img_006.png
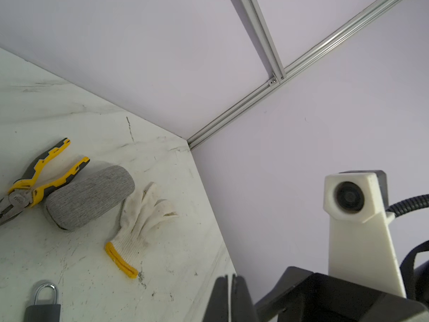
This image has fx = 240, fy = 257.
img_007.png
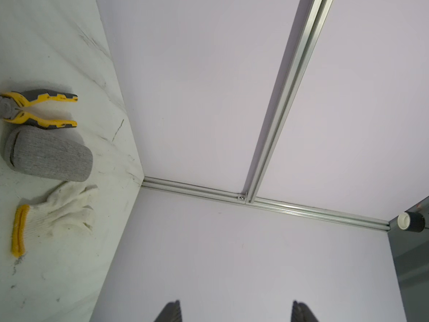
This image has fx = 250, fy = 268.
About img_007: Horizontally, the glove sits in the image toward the left.
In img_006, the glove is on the left.
